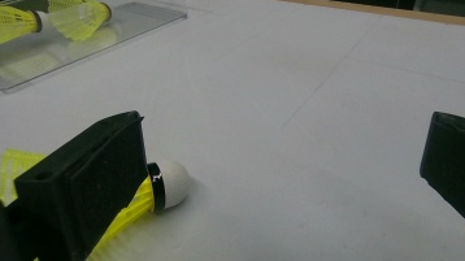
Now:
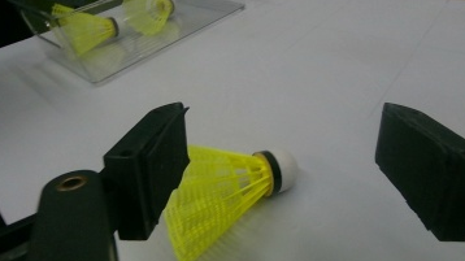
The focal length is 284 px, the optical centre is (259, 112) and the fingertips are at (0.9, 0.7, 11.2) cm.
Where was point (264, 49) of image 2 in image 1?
[195, 58]
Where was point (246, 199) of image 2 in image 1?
[122, 217]
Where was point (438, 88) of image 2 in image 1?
[355, 99]
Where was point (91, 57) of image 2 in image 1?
[7, 63]
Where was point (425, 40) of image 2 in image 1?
[352, 53]
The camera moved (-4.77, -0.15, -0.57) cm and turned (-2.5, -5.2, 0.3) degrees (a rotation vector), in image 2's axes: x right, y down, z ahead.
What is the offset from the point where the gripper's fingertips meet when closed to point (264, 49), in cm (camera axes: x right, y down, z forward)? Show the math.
Same point in image 1: (195, 58)
Lens distortion: small
With the camera's turn undone = (195, 58) rotated by (2.5, 5.2, -0.3) degrees = (221, 46)
Parallax in x = 221 - 264 = -43 px
Pixels from centre = 221 - 259 = -38 px
Depth = (focal length · move right - pixels from centre · move ahead) / parallax = (284 · (-4.77) - (-38) · (-0.57)) / (-43) = (-1354.68 - 21.66) / (-43) = -1376.34 / (-43) = 32.0 cm
Right of the camera = (x - centre x) · depth / focal length = (264 - 259) · 32.0 / 284 = 0.6 cm
Down from the camera = (y - centre y) · depth / focal length = (49 - 112) · 32.0 / 284 = -7.1 cm
From the fingertips = (right, down, depth) - fingertips = (0.6, -7.1, 32.0) - (0.9, 0.7, 11.2) = (-0.3, -7.8, 20.8) cm
Between the fingers? no
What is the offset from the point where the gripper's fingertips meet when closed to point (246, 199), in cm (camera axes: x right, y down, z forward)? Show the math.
Same point in image 1: (122, 217)
Lens distortion: small
With the camera's turn undone = (122, 217) rotated by (2.5, 5.2, -0.3) degrees = (155, 200)
Parallax in x = 155 - 246 = -91 px
Pixels from centre = 155 - 259 = -104 px
Depth = (focal length · move right - pixels from centre · move ahead) / parallax = (284 · (-4.77) - (-104) · (-0.57)) / (-91) = (-1354.68 - 59.28) / (-91) = -1413.96 / (-91) = 15.5 cm
Right of the camera = (x - centre x) · depth / focal length = (246 - 259) · 15.5 / 284 = -0.7 cm
Down from the camera = (y - centre y) · depth / focal length = (199 - 112) · 15.5 / 284 = 4.7 cm
From the fingertips = (right, down, depth) - fingertips = (-0.7, 4.7, 15.5) - (0.9, 0.7, 11.2) = (-1.6, 4.0, 4.3) cm
Between the fingers? no
